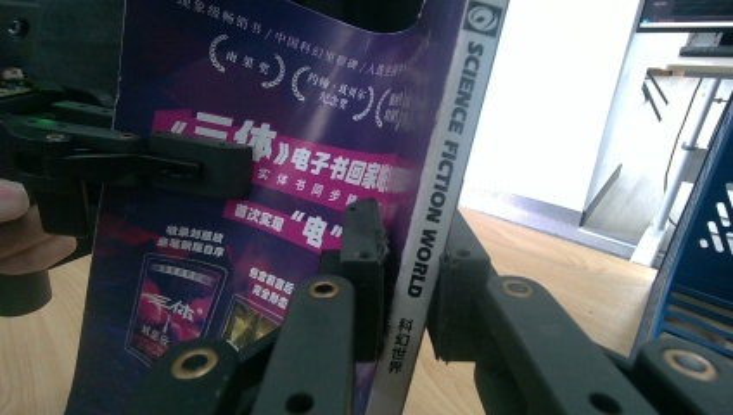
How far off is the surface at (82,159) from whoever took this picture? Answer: roughly 13.3 centimeters
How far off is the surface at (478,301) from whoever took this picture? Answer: roughly 7.5 centimeters
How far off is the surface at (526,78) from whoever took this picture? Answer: roughly 159.0 centimeters
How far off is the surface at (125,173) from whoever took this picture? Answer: roughly 14.6 centimeters
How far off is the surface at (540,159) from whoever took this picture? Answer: roughly 167.3 centimeters
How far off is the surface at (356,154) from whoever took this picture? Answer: roughly 15.9 centimeters
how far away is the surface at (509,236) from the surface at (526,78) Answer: roughly 136.4 centimeters
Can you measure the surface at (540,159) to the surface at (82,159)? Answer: roughly 178.8 centimeters
